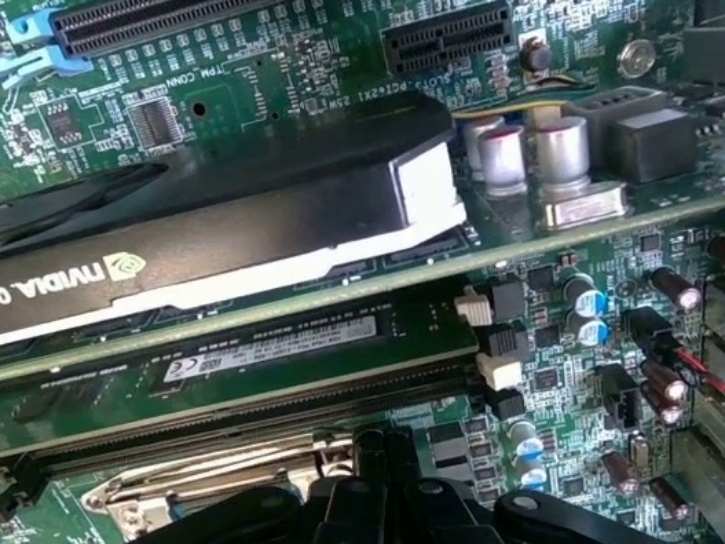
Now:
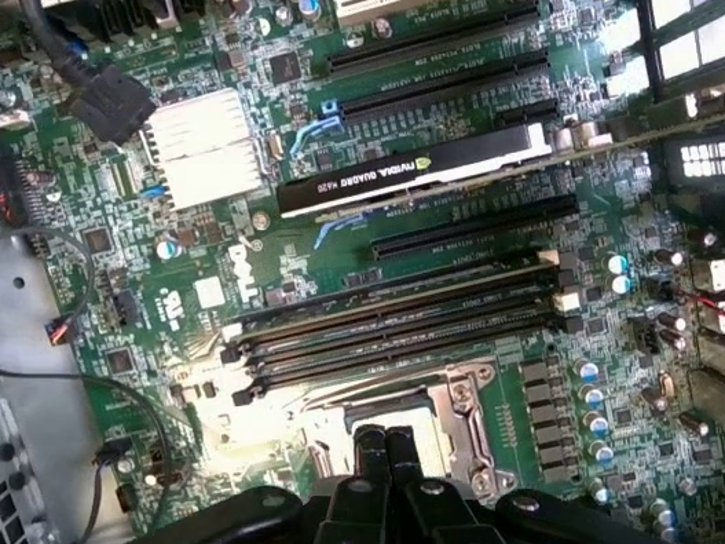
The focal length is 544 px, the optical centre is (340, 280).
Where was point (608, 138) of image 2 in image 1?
[616, 202]
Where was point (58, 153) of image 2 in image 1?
out of view
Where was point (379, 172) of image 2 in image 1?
[17, 288]
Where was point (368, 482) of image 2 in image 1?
on the gripper
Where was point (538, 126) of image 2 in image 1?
[434, 155]
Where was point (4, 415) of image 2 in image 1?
out of view
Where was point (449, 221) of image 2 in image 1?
hidden
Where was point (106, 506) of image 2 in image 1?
out of view
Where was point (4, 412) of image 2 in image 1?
out of view
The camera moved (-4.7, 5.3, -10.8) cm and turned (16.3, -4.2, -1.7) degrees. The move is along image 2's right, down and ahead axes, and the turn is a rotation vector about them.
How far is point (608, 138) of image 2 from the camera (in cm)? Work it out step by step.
Match in image 1: (616, 202)
Lens distortion: small
Corrected for the turn = (616, 202) rotated by (-16.3, 4.2, 1.7) degrees = (669, 367)
Disparity in y = 367 − 138 = 229 px
Pixels from centre = 367 − 280 = 87 px
Depth = (focal length × move down − pixels from centre × move ahead) ÷ disparity = (544 × 5.3 − 87 × (-10.8)) ÷ 229 = (2883.2 − (-939.6)) ÷ 229 = 3822.8 ÷ 229 = 16.7 cm
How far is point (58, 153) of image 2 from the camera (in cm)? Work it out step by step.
Match in image 1: out of view, so can't triangulate
Estimated depth ≈ 25.0 cm
